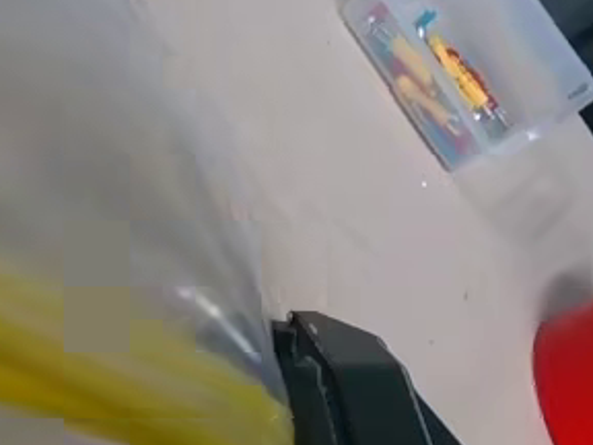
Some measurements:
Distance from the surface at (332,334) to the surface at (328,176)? 21.4 cm.
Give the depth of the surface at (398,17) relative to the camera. 36.1 cm.
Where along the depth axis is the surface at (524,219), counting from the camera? 39.8 cm.
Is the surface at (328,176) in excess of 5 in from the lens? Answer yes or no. Yes.
